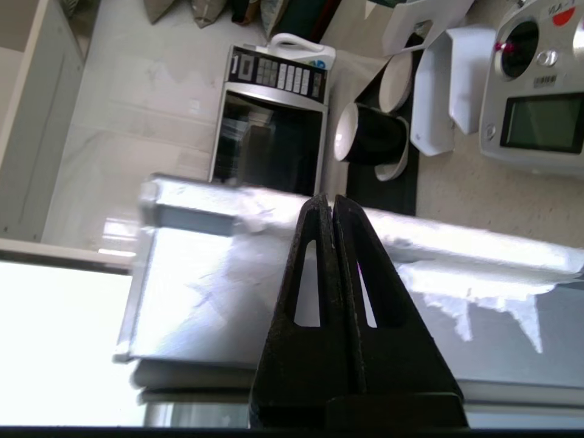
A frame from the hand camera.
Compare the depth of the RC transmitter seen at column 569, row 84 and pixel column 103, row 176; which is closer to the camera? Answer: RC transmitter seen at column 569, row 84
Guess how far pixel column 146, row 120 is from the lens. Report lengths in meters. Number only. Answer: 1.38
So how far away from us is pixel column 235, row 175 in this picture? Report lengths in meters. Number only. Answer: 0.93
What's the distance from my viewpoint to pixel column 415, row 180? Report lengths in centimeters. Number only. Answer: 59
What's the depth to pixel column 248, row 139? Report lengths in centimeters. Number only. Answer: 96
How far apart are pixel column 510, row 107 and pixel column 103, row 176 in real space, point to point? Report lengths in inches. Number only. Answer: 50
